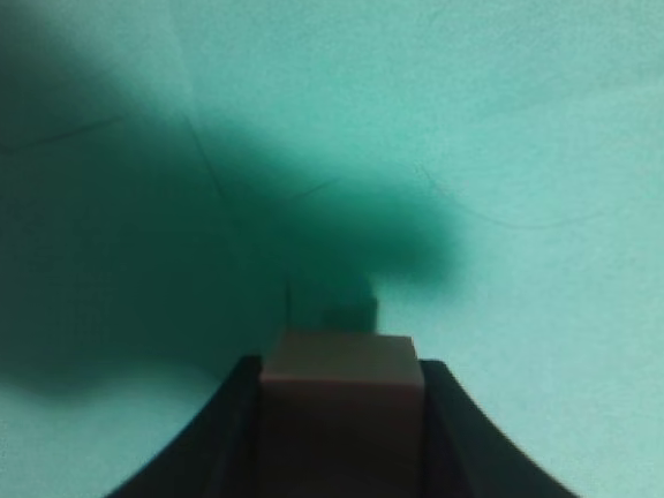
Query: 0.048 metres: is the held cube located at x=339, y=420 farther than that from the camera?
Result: Yes
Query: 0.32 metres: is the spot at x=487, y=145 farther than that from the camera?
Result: No
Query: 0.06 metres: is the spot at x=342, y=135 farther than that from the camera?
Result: Yes
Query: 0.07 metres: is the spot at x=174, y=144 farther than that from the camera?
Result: Yes
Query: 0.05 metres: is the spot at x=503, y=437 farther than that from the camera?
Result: Yes
